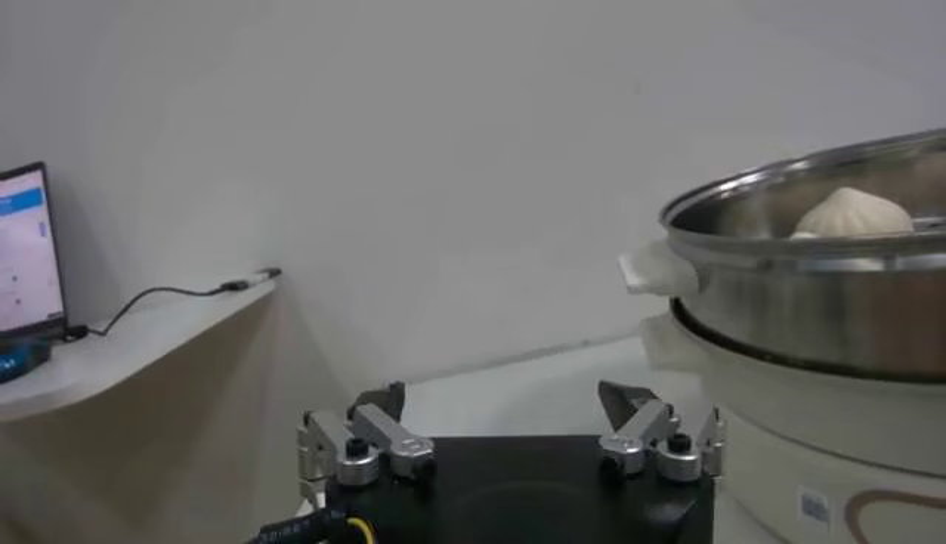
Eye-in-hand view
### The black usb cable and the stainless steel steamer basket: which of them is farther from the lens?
the black usb cable

